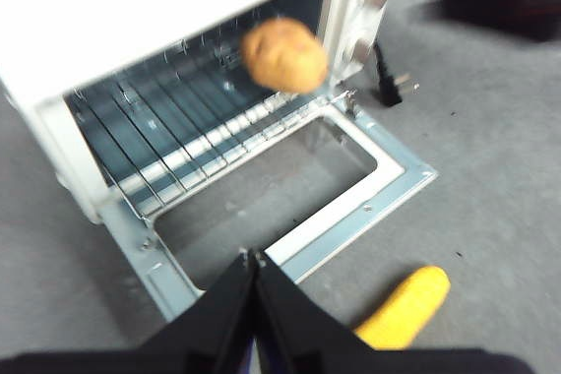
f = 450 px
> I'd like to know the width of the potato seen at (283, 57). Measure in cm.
6.7 cm.
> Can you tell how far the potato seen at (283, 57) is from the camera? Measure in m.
0.394 m.
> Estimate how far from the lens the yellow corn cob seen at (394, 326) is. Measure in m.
0.377 m.
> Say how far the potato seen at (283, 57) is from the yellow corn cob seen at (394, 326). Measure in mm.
249 mm.
